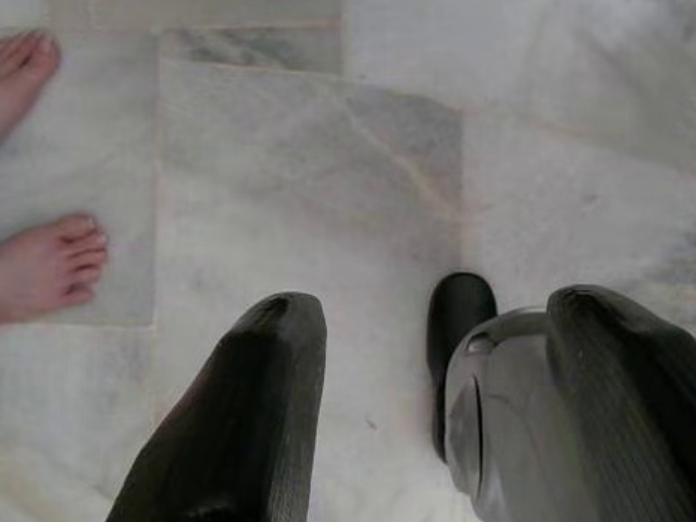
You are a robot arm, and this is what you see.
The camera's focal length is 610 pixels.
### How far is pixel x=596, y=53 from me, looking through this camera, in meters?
I'd estimate 0.629 meters.

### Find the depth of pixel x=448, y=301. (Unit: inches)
It's about 24.7 inches away.

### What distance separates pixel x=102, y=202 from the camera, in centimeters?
Approximately 69.2 centimeters.

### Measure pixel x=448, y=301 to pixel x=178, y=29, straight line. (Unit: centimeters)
Around 41.9 centimeters, point to point.

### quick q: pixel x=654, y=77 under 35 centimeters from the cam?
nope

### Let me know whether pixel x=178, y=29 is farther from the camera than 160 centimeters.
nope

